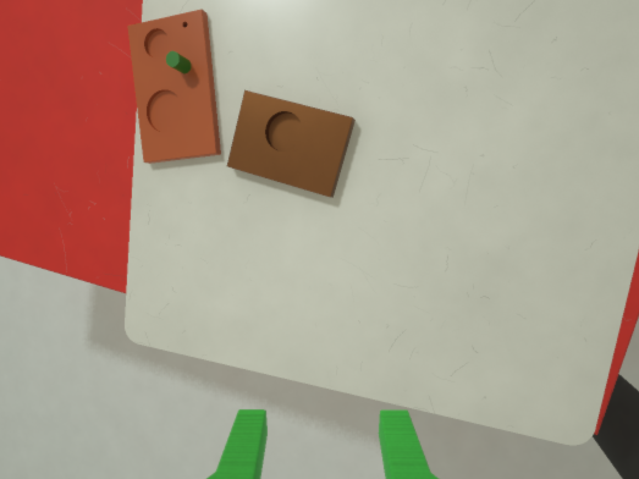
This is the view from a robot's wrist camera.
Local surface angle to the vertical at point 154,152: 90 deg
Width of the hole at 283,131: 3.1 cm
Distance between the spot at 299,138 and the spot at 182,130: 10.2 cm
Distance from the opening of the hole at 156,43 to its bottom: 0.5 cm
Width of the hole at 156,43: 2.3 cm
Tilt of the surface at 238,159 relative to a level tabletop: 0 deg
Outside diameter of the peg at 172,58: 1.2 cm
